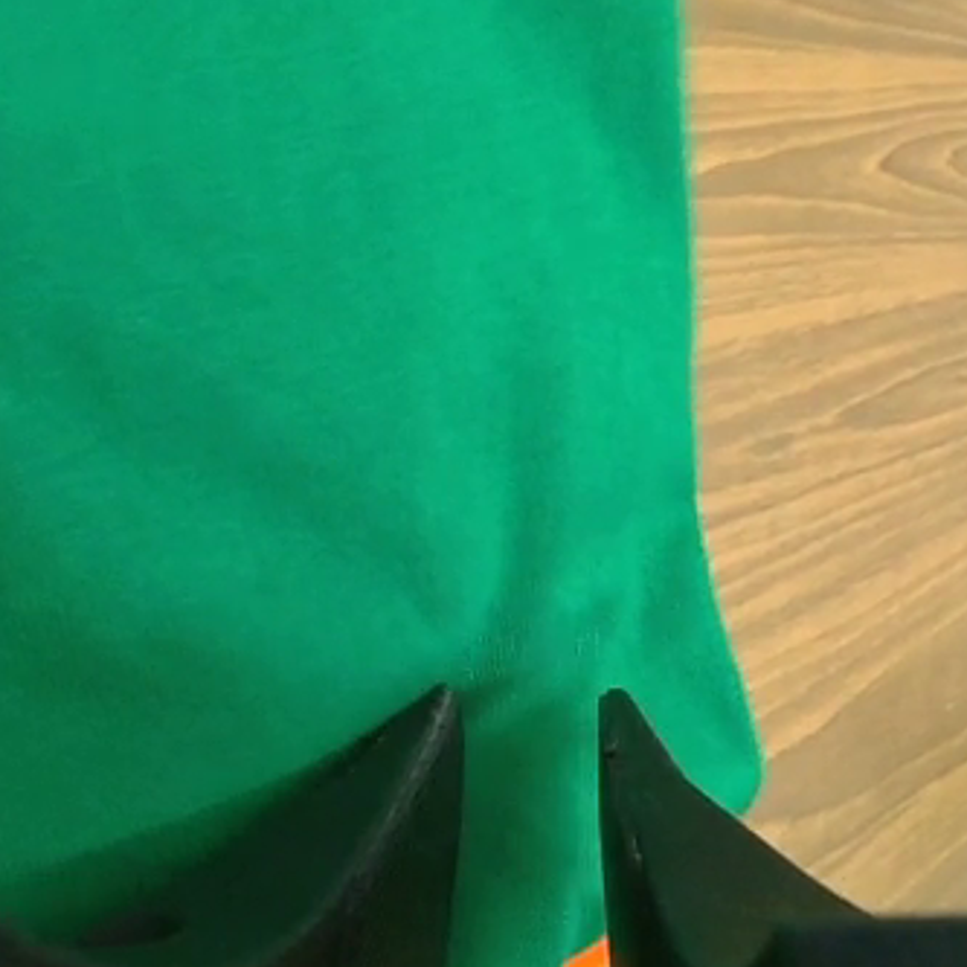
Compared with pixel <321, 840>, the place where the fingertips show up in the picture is higher.
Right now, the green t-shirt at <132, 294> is 69mm from the gripper tips.
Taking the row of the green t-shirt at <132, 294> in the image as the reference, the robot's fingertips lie below it.
